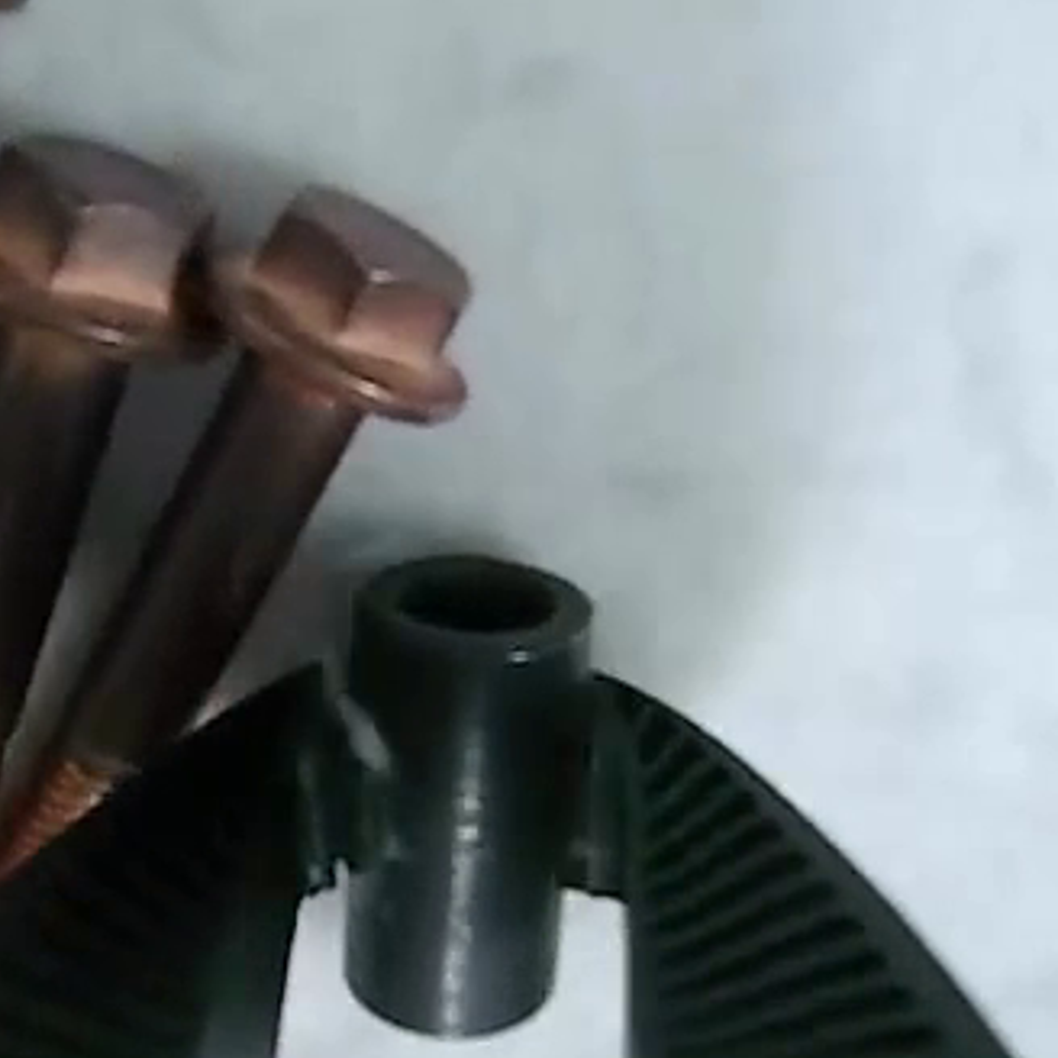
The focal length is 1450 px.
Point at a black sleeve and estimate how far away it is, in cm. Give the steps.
Pixel: (466, 827)
Endpoints: (462, 556), (462, 1037)
Size in the image = 1037 - 556 = 481 px
Real size ≈ 4.0 cm
Distance from the camera = focal length * real size / size in the image = 1450 * 4.0 / 481 = 12.1 cm
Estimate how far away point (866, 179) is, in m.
0.115
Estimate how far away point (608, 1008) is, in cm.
14.5
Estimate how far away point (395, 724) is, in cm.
11.2
